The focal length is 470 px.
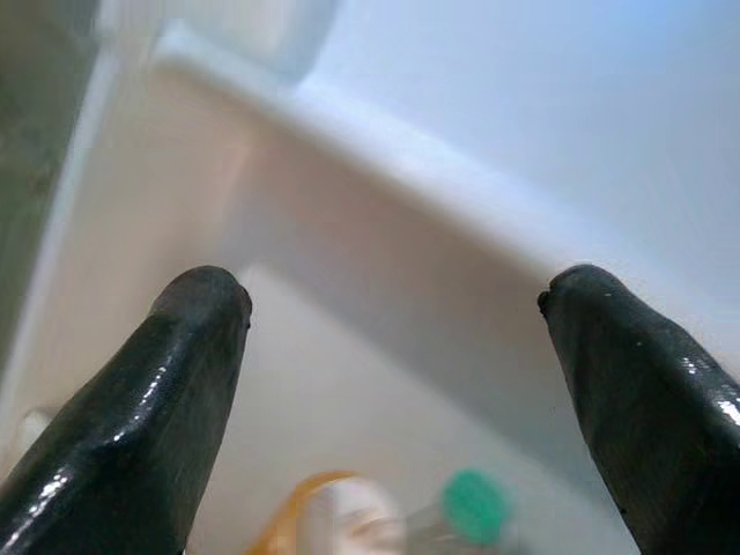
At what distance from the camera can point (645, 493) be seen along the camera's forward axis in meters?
0.069

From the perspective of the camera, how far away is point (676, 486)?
6.3 cm

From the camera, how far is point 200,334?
68 millimetres

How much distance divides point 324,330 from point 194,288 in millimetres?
156

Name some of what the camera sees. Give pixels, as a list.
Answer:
- green cap (476, 508)

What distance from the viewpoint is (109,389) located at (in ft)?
0.202

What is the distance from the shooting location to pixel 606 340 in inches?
3.13

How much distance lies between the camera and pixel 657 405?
6.7cm

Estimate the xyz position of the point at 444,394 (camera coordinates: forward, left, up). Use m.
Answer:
(0.214, -0.034, -0.056)

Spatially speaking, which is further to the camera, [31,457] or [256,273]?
[256,273]

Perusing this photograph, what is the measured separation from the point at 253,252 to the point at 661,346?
20.1 centimetres

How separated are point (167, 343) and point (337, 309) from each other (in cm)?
16.4

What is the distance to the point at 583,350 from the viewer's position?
8.6cm

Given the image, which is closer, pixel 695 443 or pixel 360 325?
pixel 695 443

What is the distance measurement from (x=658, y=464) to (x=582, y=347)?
2.4cm

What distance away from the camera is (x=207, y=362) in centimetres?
7.0

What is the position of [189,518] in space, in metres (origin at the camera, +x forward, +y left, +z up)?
(0.073, 0.028, -0.039)
